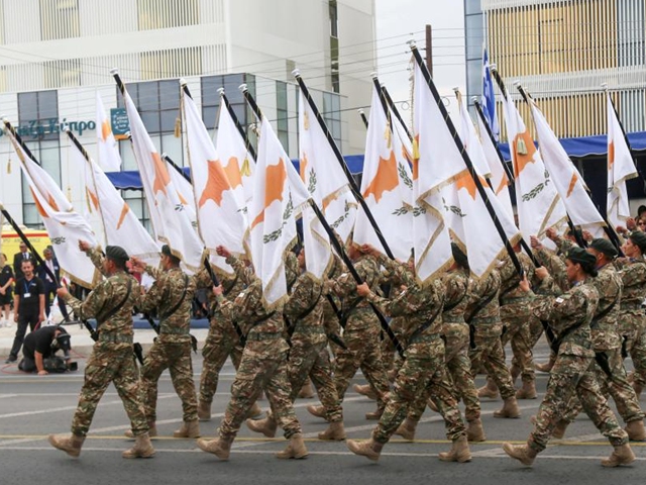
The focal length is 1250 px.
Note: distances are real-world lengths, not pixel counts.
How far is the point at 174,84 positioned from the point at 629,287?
50588 mm

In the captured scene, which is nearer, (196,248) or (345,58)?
(196,248)

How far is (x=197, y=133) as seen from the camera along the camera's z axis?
49.0 ft

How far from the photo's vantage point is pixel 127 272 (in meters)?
11.9

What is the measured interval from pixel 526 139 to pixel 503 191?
817mm

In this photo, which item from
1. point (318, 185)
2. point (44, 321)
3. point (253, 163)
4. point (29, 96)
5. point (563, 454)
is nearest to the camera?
point (563, 454)

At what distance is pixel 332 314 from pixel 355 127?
61345 millimetres

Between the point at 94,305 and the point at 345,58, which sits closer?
the point at 94,305

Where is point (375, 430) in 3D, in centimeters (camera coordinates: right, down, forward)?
(43, 153, 1022)

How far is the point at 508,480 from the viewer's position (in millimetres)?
9531

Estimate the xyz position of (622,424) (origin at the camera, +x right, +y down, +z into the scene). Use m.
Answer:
(2.81, 1.71, 11.75)

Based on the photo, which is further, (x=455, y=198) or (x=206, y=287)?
(x=206, y=287)

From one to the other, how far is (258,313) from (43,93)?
186ft

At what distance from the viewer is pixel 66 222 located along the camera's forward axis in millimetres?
13879

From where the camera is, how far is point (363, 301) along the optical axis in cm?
1274

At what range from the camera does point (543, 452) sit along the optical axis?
10556mm

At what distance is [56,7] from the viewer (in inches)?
2620

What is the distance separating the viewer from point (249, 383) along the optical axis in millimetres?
10555

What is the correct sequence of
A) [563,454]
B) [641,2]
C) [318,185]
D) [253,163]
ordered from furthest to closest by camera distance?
[641,2] → [253,163] → [318,185] → [563,454]

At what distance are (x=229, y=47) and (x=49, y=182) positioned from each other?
162 ft

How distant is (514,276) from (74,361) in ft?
29.2

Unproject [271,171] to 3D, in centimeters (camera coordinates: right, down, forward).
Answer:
(-47, -64, 1129)

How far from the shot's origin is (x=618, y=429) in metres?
9.61
